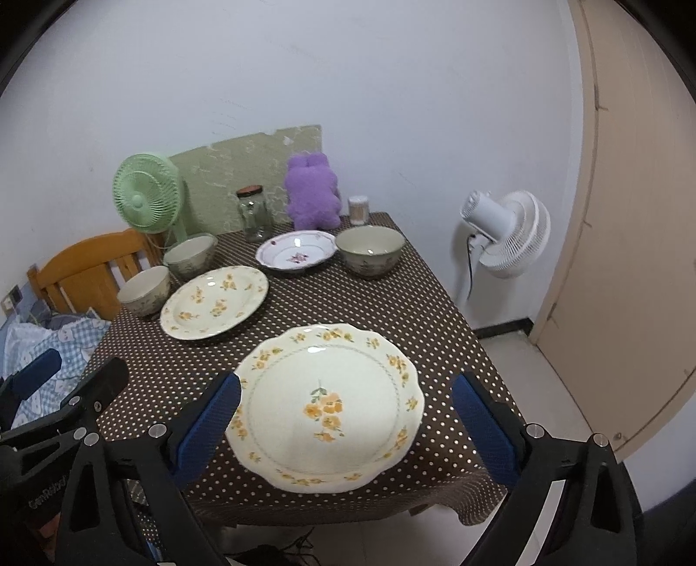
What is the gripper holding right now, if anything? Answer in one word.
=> Nothing
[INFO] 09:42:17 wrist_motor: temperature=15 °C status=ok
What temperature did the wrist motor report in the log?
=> The wrist motor reported a temperature of 15 °C.
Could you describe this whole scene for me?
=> A table covered with a dark, white-dotted cloth stands in a room with pale walls, set with floral plates and several bowls. At the back are a glass jar, a purple plush toy and a small white container, with a green fan on the left and a white fan on the right. A wooden chair sits at the left, and dark gripper parts with blue pads show in the foreground.
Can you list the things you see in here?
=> I can see plates, bowls, a glass jar, a purple plush toy, a small white container, two fans, a wooden chair and a table with a dotted cloth.
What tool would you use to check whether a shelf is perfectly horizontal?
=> A spirit level
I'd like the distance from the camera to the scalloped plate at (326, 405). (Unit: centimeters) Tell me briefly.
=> About 27.8 centimeters.
